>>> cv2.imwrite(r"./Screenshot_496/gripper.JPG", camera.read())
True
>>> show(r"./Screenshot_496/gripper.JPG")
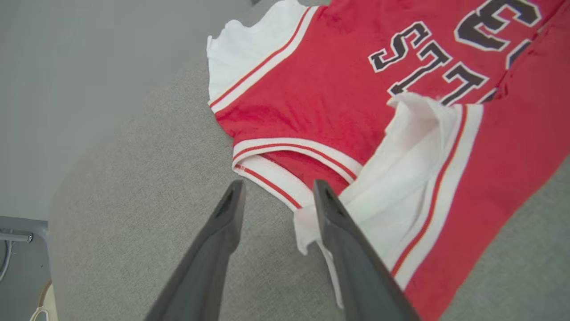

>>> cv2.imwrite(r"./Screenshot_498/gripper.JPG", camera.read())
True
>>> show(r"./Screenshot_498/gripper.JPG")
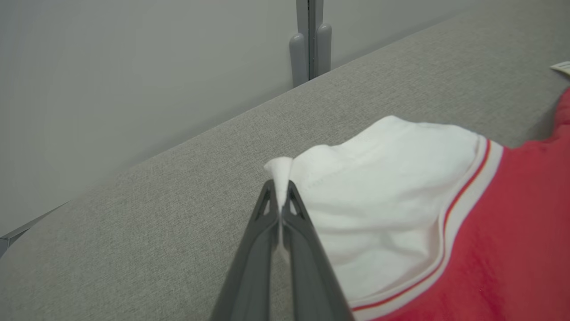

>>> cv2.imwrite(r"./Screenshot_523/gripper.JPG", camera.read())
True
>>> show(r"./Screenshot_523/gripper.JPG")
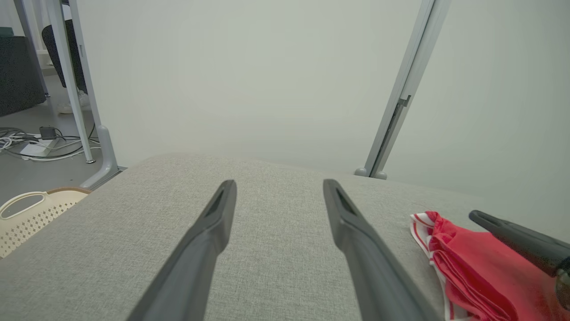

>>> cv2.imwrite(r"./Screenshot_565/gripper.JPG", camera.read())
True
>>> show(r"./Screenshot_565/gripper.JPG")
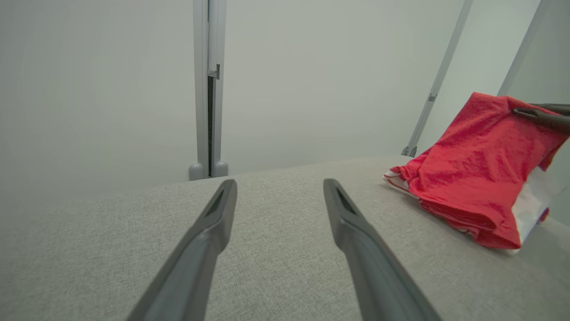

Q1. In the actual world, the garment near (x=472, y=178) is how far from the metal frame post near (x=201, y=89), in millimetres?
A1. 556 millimeters

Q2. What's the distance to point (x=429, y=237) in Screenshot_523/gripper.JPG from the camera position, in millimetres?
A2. 257 millimeters

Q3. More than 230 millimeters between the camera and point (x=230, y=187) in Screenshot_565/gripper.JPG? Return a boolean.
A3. false

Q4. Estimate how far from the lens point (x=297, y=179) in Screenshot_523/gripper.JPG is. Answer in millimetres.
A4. 378 millimeters

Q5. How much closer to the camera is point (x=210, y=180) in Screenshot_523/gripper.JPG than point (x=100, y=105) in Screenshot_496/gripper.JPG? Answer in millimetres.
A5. 173 millimeters

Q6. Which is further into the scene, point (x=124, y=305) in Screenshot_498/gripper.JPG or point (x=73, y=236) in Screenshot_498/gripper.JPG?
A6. point (x=73, y=236) in Screenshot_498/gripper.JPG

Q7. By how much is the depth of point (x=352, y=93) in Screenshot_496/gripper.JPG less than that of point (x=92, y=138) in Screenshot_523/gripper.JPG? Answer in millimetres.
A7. 887 millimeters

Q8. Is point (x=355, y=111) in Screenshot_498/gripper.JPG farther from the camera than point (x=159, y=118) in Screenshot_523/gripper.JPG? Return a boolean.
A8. false

